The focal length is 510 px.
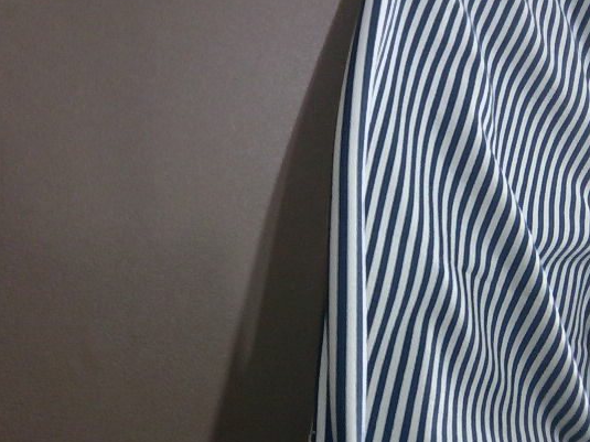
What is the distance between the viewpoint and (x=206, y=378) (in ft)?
0.530

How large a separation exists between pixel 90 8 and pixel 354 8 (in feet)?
0.323

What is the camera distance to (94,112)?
0.501ft

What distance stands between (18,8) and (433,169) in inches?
5.97

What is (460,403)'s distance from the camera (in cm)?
20.2

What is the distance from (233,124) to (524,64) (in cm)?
15.3

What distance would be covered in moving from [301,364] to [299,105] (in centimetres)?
9.2

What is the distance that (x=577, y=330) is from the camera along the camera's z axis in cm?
25.0

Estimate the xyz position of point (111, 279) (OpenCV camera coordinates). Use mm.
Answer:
(-53, 17, 151)

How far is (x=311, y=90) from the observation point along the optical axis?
19.0 centimetres

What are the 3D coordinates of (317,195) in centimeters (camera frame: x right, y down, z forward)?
(0.8, -0.9, 18.7)

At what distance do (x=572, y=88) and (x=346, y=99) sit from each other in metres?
0.145

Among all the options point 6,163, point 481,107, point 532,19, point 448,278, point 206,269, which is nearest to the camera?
point 6,163

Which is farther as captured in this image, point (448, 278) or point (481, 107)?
point (481, 107)

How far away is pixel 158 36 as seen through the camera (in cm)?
16.4

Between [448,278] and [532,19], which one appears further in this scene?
[532,19]

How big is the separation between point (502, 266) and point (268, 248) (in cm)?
10.8

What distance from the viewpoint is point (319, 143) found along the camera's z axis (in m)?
0.190

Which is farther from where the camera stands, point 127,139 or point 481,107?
point 481,107

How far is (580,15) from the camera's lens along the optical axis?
0.877 ft

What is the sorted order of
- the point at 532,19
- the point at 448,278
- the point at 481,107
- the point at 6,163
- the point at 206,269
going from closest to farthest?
the point at 6,163 < the point at 206,269 < the point at 448,278 < the point at 481,107 < the point at 532,19

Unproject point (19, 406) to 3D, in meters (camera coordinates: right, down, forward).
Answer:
(-0.073, 0.049, 0.136)

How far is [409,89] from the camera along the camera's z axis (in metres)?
0.207
